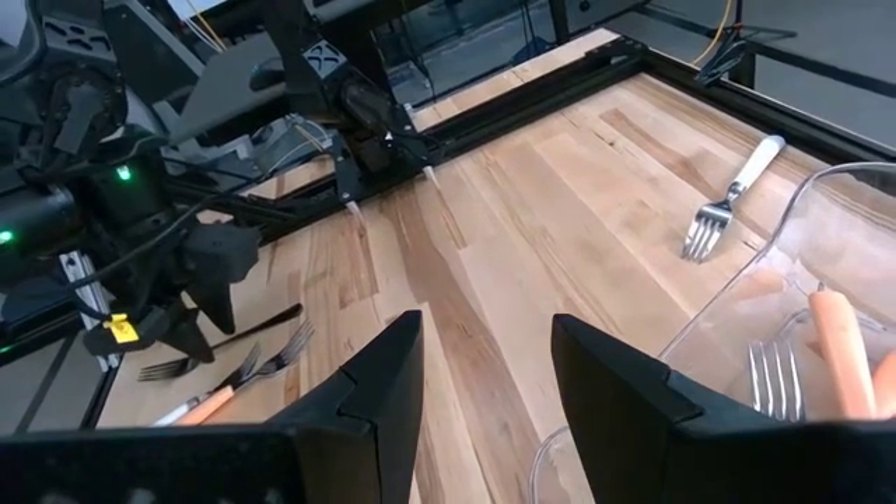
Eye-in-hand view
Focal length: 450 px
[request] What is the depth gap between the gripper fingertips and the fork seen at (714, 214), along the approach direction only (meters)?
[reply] ~0.264 meters
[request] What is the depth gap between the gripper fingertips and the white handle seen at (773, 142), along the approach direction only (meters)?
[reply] ~0.325 meters
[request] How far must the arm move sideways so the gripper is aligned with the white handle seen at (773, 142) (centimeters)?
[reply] right: 27.9 centimeters
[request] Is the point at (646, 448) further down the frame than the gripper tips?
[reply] yes
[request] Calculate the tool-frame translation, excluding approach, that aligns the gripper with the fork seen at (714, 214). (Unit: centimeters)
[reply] right: 20.2 centimeters, then down: 4.7 centimeters
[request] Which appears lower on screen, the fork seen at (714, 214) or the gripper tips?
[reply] the gripper tips
